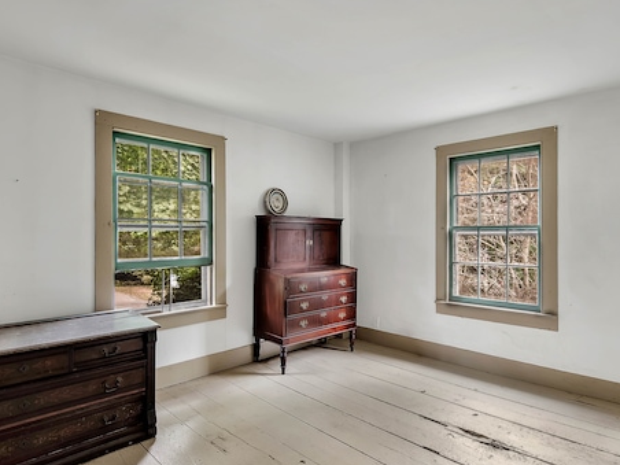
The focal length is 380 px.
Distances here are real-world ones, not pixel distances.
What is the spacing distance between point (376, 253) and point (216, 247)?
6.47 ft

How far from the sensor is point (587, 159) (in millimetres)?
3135

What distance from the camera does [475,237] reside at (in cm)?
389

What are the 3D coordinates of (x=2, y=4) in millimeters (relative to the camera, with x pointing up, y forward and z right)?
(1194, 2044, -1608)

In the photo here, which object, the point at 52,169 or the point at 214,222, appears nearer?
the point at 52,169

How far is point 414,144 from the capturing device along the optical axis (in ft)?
14.1

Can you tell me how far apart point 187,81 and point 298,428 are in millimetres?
2718

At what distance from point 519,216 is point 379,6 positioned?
2.53m

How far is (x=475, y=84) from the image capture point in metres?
2.95

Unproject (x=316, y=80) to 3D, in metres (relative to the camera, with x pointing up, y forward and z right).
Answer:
(1.17, 2.93, 0.05)

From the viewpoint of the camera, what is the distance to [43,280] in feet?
9.18

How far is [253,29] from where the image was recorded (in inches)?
87.2

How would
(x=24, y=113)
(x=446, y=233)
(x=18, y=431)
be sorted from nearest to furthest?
(x=18, y=431), (x=24, y=113), (x=446, y=233)

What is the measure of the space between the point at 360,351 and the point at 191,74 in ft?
10.9

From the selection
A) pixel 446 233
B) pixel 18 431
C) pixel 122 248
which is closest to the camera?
pixel 18 431

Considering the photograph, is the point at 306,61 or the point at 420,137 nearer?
the point at 306,61

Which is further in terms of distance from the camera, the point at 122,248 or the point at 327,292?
the point at 327,292

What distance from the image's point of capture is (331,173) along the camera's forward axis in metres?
4.98

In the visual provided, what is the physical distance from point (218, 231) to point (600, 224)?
3366 millimetres

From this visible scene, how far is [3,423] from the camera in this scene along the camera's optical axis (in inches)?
84.2

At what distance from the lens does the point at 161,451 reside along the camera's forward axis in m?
2.46

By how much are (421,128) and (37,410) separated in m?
4.06

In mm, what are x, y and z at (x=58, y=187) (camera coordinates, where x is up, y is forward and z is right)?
(334, 2866, -1836)
